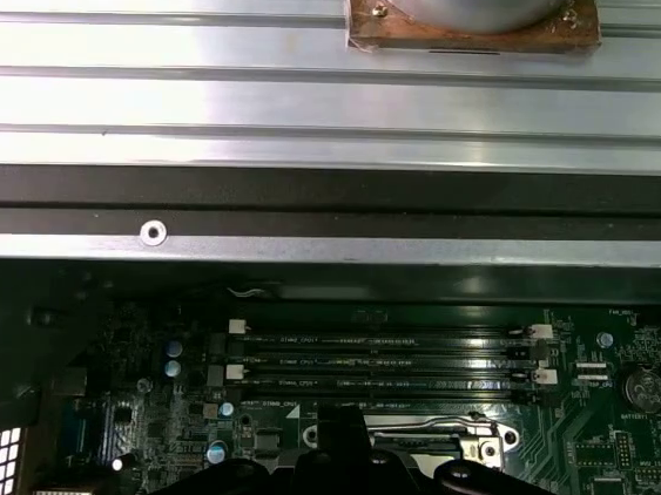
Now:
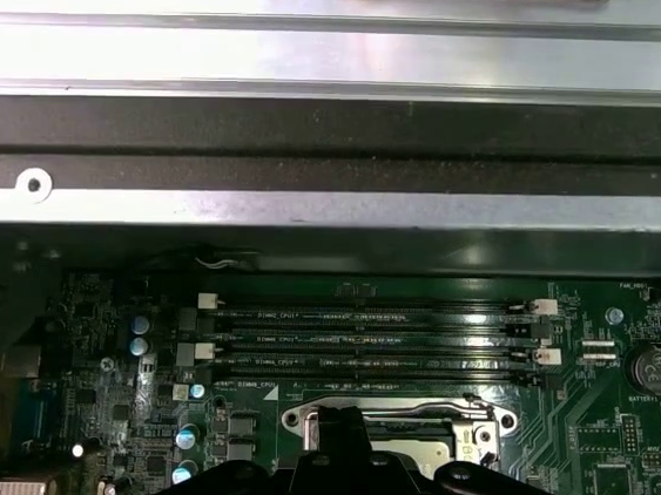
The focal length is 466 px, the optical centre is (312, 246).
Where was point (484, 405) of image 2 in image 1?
[488, 422]
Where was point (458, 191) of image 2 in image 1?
[466, 237]
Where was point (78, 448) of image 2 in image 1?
[117, 462]
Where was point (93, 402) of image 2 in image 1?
[129, 420]
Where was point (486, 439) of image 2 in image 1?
[491, 454]
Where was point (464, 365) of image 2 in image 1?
[469, 385]
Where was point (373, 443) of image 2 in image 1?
hidden
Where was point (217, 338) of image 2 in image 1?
[244, 361]
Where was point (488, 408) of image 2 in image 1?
[492, 425]
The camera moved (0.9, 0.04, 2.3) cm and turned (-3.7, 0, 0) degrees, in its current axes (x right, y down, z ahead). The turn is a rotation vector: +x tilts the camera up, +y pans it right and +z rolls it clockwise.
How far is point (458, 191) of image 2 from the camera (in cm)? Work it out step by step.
Same point in image 1: (466, 237)
Lens distortion: small
Without the rotation = (466, 237) rotated by (3.7, 0, 0) degrees = (467, 207)
Shift in y = 207 - 191 = 16 px
Pixels from centre = 207 - 246 = -39 px
Depth = (focal length · move down - pixels from centre · move ahead) / shift = (466 · 0.04 - (-39) · 2.3) / 16 = (18.64 - (-89.7)) / 16 = 108.34 / 16 = 6.8 cm
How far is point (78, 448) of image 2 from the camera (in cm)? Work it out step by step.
Same point in image 1: (117, 462)
Lens distortion: small
Without the rotation = (117, 462) rotated by (3.7, 0, 0) degrees = (122, 426)
Shift in x = 122 - 78 = 44 px
Pixels from centre = 122 - 312 = -190 px
Depth = (focal length · move right - pixels from centre · move ahead) / shift = (466 · 0.9 - (-190) · 2.3) / 44 = (419.4 - (-437)) / 44 = 856.4 / 44 = 19.5 cm
